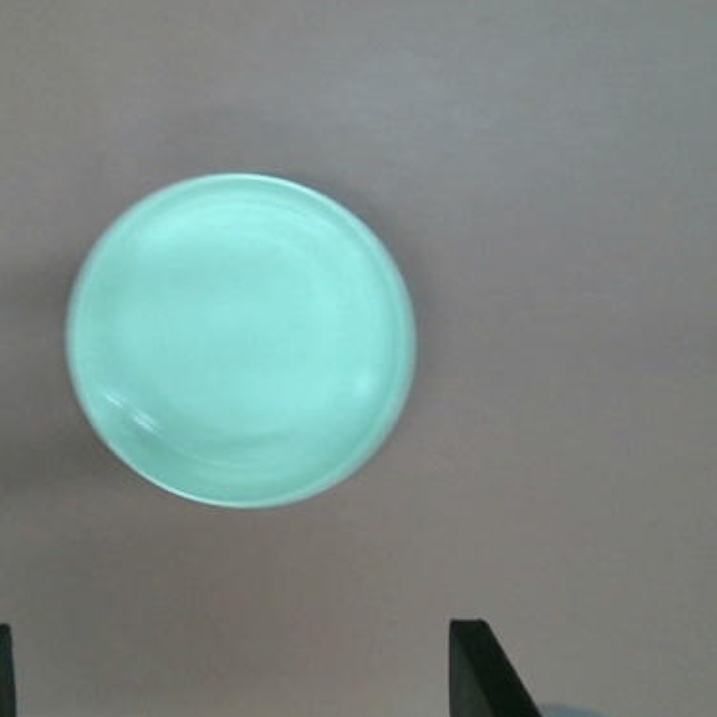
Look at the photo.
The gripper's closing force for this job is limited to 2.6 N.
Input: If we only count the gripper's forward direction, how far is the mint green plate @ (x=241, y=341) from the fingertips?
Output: About 29.6cm
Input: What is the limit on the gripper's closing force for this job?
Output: 2.6 N
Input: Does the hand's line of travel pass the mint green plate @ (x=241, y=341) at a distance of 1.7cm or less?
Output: Nope
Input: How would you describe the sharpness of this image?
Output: The image is somewhat soft and slightly blurred.
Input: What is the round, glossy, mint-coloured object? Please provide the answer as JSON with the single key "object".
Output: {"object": "plate"}
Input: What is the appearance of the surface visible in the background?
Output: It is a plain, greyish-brown surface without any pattern.
